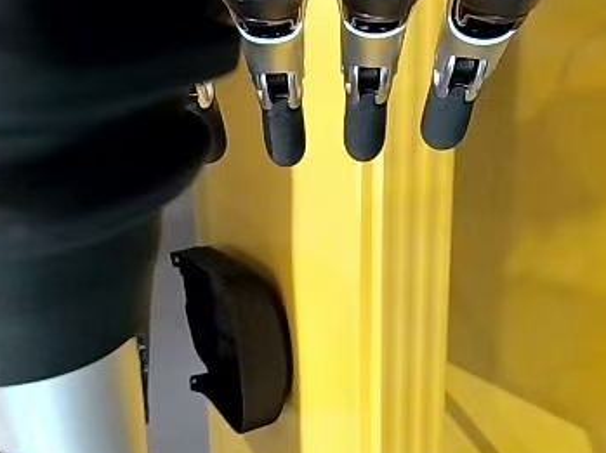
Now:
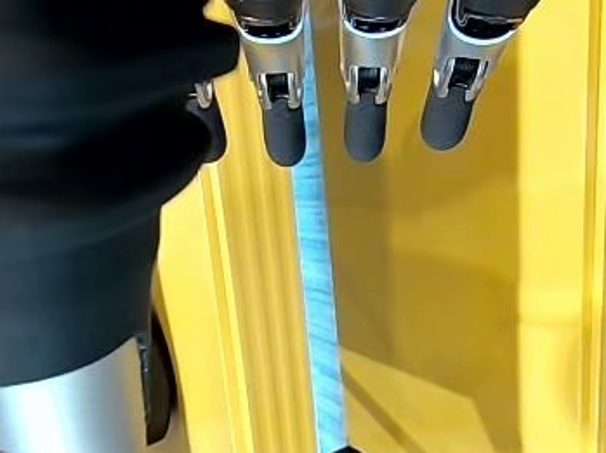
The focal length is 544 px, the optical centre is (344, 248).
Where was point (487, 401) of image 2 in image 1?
[603, 435]
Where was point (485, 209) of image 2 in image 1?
out of view
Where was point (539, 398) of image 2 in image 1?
out of view
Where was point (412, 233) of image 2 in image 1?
[533, 244]
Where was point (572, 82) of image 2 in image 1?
out of view
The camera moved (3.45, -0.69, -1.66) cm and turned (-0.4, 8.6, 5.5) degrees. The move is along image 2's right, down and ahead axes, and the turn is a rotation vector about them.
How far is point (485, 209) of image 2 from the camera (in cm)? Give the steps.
Match in image 1: out of view, so can't triangulate
Estimated depth ~ 55.6 cm
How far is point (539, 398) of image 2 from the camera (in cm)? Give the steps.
Match in image 1: out of view, so can't triangulate
Estimated depth ~ 54.8 cm
